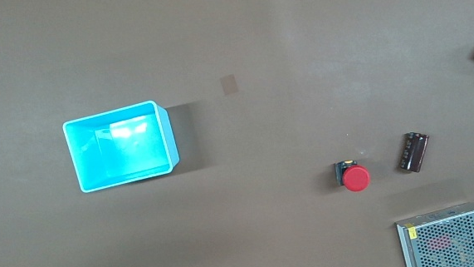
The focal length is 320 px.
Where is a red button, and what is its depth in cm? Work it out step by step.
Pixel: (357, 174)
Edges: (343, 178), (369, 178)
Size in pixels = 369 - 343 = 26 px
True size ≈ 3.8 cm
Distance from the camera = focal length · true size / size in pixels = 320 · 3.8 / 26 = 46.8 cm
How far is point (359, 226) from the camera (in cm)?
54.4
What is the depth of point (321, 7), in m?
0.51
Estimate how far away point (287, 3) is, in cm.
51.2
